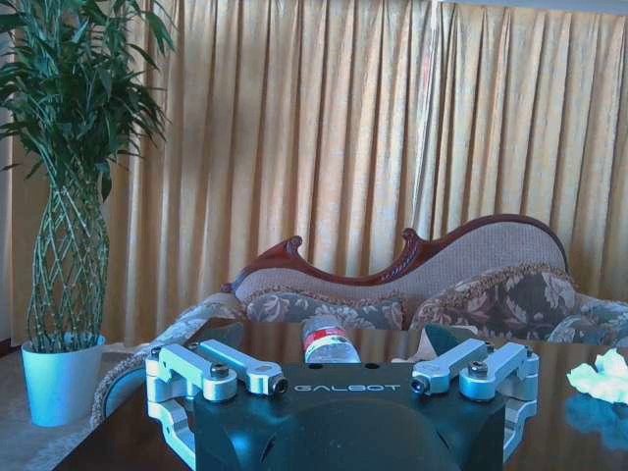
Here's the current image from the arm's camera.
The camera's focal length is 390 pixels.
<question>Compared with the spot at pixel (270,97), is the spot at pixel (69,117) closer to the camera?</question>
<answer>yes</answer>
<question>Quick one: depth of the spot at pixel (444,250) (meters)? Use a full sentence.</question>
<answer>Measured from the camera, the spot at pixel (444,250) is 1.91 metres away.</answer>
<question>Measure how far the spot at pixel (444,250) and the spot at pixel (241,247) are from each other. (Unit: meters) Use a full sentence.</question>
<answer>The segment joining the spot at pixel (444,250) and the spot at pixel (241,247) has a length of 1.23 metres.</answer>
